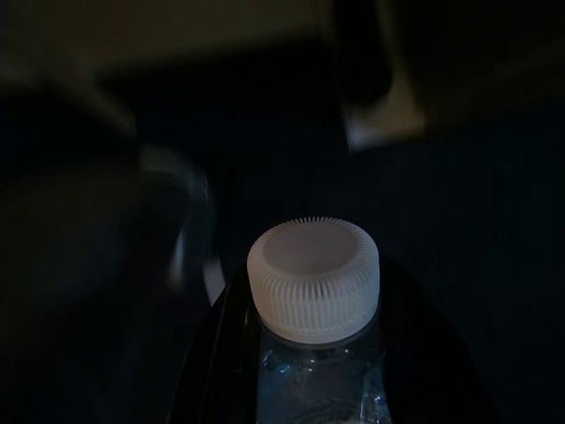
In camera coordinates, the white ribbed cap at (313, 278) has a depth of 7.1 centimeters.
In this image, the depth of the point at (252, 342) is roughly 6.9 centimeters.
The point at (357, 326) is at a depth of 7.4 centimeters.
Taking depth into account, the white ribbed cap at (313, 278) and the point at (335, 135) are 57.2 centimeters apart.
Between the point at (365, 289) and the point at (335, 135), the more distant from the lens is the point at (335, 135).
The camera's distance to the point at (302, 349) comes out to 7.6 centimeters.
